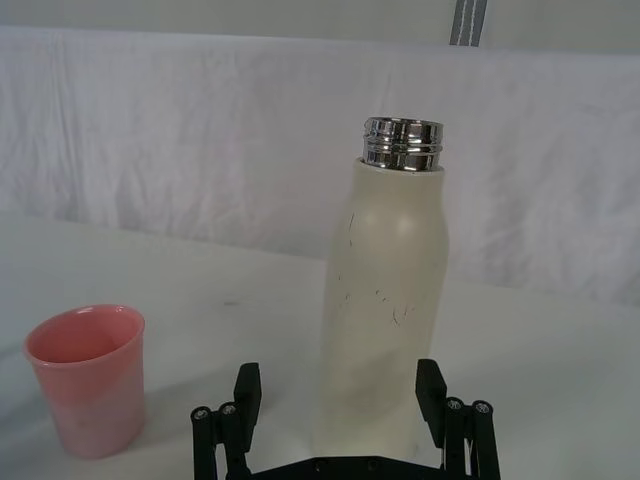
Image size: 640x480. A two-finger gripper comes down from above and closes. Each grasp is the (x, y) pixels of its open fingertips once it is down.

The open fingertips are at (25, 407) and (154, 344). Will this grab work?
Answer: Yes

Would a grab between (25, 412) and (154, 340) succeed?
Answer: Yes

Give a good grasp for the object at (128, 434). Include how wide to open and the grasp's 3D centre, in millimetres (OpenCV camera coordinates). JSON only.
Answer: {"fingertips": [[10, 391], [163, 348]], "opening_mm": 90, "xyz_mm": [-155, 82, 264]}

